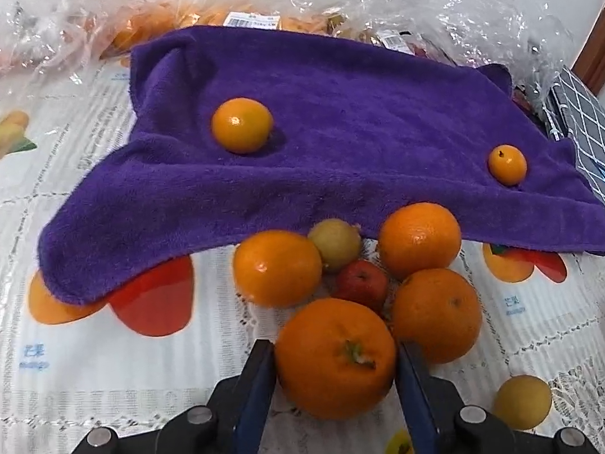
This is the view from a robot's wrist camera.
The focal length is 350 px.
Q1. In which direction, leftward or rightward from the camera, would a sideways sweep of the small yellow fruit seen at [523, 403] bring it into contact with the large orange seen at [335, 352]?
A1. Leftward

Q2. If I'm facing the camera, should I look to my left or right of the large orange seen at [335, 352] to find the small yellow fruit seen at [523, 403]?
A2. Left

